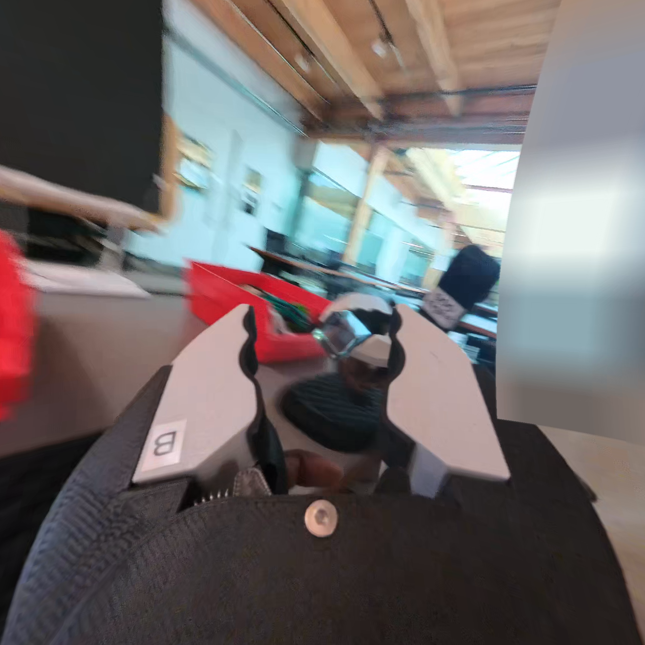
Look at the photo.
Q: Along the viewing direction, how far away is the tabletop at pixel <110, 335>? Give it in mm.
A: 388
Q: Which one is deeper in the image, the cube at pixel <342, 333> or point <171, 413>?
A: cube at pixel <342, 333>
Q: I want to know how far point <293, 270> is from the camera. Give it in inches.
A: 110.0
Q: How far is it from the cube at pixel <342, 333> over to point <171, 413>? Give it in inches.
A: 4.9
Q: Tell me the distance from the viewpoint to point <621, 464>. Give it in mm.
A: 227
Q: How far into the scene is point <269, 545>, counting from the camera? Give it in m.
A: 0.045
